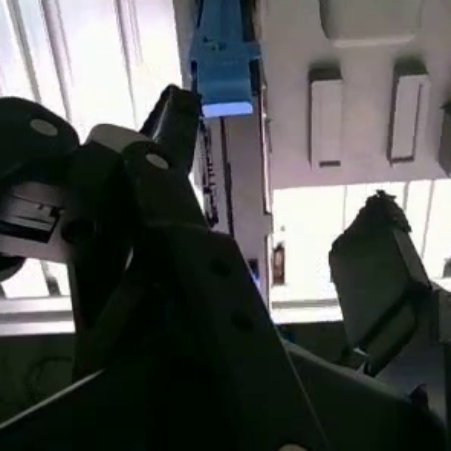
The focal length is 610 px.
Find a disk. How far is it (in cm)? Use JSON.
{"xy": [225, 72], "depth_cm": 18.5}
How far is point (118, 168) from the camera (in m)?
0.109
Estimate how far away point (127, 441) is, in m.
0.067
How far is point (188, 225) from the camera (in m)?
0.096
